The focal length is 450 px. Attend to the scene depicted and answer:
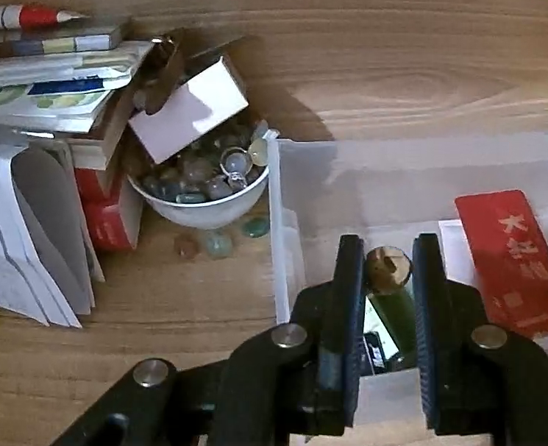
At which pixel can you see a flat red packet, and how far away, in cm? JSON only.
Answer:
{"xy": [521, 263], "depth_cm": 25.6}

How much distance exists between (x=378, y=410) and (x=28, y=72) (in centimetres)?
25.7

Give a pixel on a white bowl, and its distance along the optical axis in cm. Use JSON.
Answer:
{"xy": [204, 193], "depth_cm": 28.5}

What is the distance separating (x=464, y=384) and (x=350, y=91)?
313 mm

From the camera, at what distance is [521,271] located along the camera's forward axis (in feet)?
0.82

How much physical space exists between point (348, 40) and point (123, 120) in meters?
0.18

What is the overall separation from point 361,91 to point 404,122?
0.05m

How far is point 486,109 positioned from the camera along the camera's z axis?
372 mm

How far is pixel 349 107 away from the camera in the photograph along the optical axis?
14.28 inches

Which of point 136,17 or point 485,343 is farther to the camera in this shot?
point 136,17

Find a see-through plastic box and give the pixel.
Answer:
[289,219]

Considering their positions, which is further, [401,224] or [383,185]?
[401,224]

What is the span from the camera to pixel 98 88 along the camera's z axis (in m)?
0.22

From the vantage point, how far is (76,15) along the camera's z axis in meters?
0.28

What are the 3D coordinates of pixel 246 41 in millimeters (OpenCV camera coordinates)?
(-24, -132, 317)

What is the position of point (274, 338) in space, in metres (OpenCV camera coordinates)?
(-0.001, 0.023, 0.087)

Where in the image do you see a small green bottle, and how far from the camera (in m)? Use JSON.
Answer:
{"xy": [392, 308], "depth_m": 0.228}

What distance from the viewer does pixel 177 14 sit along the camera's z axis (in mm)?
299

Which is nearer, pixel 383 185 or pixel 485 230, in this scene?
pixel 485 230

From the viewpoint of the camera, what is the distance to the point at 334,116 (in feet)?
1.21

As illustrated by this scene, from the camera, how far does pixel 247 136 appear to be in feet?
1.03
